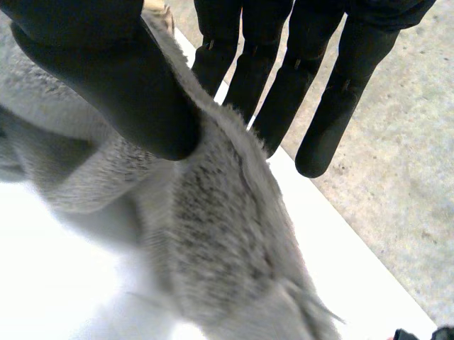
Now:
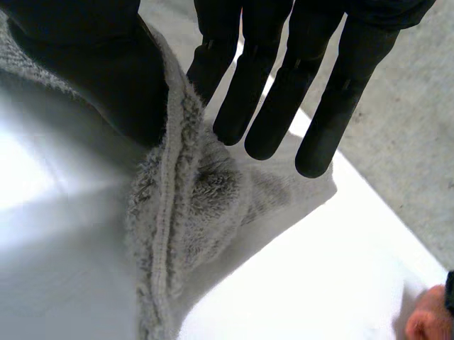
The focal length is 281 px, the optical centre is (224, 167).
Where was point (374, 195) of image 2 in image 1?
[356, 241]
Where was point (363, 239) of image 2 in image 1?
[334, 294]
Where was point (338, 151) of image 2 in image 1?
[325, 199]
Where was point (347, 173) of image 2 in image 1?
[331, 224]
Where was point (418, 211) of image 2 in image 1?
[397, 256]
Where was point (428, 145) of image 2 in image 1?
[402, 198]
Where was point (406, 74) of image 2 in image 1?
[381, 136]
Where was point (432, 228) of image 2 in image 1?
[409, 272]
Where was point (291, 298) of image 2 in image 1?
out of view
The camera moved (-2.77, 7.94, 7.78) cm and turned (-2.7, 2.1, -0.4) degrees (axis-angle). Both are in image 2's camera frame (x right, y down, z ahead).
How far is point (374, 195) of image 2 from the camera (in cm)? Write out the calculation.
Match in image 1: (356, 241)
Lens distortion: small
With the camera's turn undone = (356, 241) rotated by (2.7, -2.1, 0.4) degrees = (342, 227)
Parallax in x = 342 - 374 = -32 px
Pixels from centre = 342 - 224 = 118 px
Depth = (focal length × move right - pixels from centre × move ahead) / parallax = (281 × (-2.77) - 118 × 7.78) / (-32) = (-778.37 - 918.04) / (-32) = -1696.41 / (-32) = 53.0 cm
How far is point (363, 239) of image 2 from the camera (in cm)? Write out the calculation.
Match in image 1: (334, 294)
Lens distortion: small
With the camera's turn undone = (334, 294) rotated by (2.7, -2.1, 0.4) degrees = (319, 278)
Parallax in x = 319 - 363 = -44 px
Pixels from centre = 319 - 224 = 95 px
Depth = (focal length × move right - pixels from centre × move ahead) / parallax = (281 × (-2.77) - 95 × 7.78) / (-44) = (-778.37 - 739.1) / (-44) = -1517.47 / (-44) = 34.5 cm
